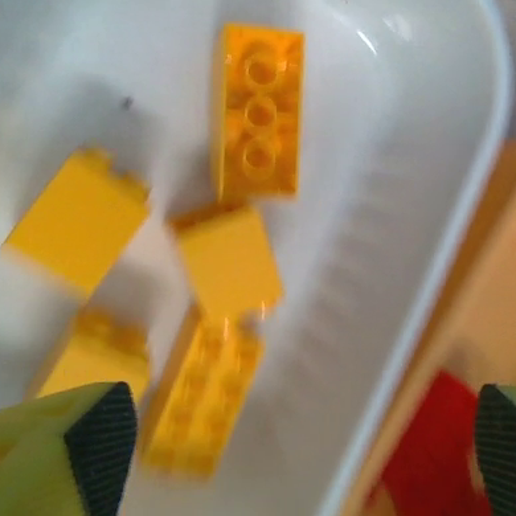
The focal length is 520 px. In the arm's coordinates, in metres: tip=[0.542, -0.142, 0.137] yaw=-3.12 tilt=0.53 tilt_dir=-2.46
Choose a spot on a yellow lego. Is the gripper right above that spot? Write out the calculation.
Yellow lego: at (90, 209)
Where the gripper would land: (187, 276)
Offset right in the picture ≈ -0.031 m
Offset up in the picture ≈ 0.027 m
Picture right, in the arm's axes = (cos(yaw), sin(yaw)) = (cos(-3.12), sin(-3.12)) = (-1.000, -0.022)
Picture up, in the arm's axes = (-sin(yaw), cos(yaw)) = (0.022, -1.000)
Move = offset right × picture right + offset up × picture up = -0.031 × (-1.000, -0.022) + 0.027 × (0.022, -1.000) = (0.032, -0.026) m
Target = tip + move = (0.542, -0.142) + (0.032, -0.026) = (0.574, -0.168) m
Length of the move = √(0.032² + (-0.026)²) = 0.041 m
Lined up (within 0.02 m)? 0.041 ≥ 0.02, so no
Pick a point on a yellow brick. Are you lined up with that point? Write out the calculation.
Yellow brick: at (222, 241)
Where the gripper would land: (187, 276)
Offset right in the picture ≈ 0.013 m
Offset up in the picture ≈ 0.013 m
Picture right, in the arm's axes = (cos(yaw), sin(yaw)) = (cos(-3.12), sin(-3.12)) = (-1.000, -0.022)
Picture up, in the arm's axes = (-sin(yaw), cos(yaw)) = (0.022, -1.000)
Move = offset right × picture right + offset up × picture up = 0.013 × (-1.000, -0.022) + 0.013 × (0.022, -1.000) = (-0.013, -0.013) m
Target = tip + move = (0.542, -0.142) + (-0.013, -0.013) = (0.529, -0.155) m
Length of the move = √((-0.013)² + (-0.013)²) = 0.018 m
Lined up (within 0.02 m)? 0.018 < 0.02, so yes
